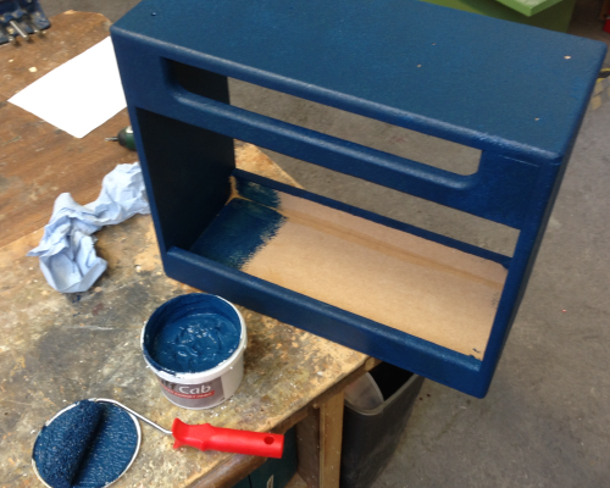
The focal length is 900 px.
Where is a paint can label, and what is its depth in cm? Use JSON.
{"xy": [194, 393], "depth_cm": 117.1}
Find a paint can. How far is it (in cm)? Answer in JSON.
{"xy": [195, 349], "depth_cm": 120.8}
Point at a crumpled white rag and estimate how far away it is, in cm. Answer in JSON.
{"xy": [82, 223], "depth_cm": 139.4}
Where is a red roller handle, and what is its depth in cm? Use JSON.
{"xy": [227, 439], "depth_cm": 115.1}
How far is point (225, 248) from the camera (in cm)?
136.8
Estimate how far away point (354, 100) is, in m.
1.025
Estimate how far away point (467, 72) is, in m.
1.058
